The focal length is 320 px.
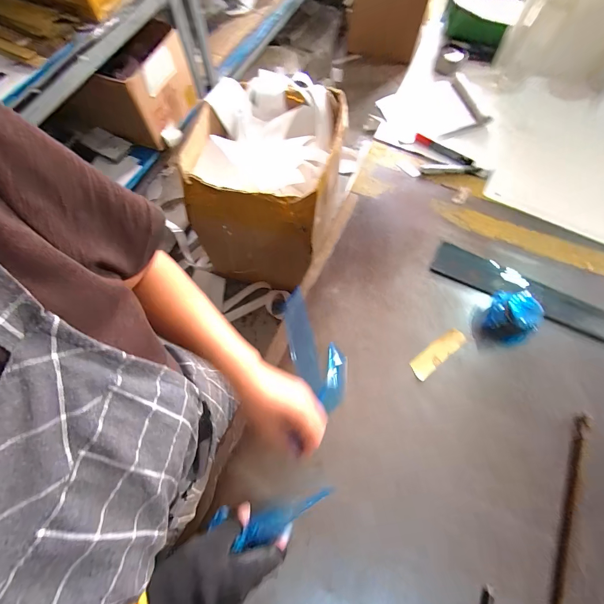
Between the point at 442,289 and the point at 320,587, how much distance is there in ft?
1.525

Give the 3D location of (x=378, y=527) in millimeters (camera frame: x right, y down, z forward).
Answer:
(101, 298, 420)

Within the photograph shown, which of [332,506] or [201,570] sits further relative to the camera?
[332,506]

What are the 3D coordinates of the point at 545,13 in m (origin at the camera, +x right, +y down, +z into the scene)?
(0.483, -0.571, 0.630)

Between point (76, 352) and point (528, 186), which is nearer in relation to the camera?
point (76, 352)

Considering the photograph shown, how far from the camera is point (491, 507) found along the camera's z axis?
1.384 feet

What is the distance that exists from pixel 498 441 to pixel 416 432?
11.2cm

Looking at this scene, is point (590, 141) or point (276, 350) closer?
point (276, 350)

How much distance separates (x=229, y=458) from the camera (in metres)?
0.445

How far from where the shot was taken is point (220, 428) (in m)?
0.465

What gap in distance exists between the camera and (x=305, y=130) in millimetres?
1022

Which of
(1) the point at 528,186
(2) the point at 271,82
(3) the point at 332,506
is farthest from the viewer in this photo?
(2) the point at 271,82

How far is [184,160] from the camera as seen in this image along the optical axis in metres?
0.883

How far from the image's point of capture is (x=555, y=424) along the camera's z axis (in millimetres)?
451

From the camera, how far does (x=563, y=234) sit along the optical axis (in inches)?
23.72

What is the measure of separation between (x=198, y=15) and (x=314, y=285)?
102.4 cm

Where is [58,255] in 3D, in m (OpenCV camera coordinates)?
(-0.132, -0.025, 0.173)

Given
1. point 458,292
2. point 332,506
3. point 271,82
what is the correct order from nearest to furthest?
point 332,506, point 458,292, point 271,82

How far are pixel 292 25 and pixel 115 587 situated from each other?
210.8 centimetres

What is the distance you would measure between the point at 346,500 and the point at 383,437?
9.8cm

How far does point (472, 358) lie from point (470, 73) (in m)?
0.673

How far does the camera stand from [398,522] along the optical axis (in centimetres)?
41.9

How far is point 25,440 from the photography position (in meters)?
0.154
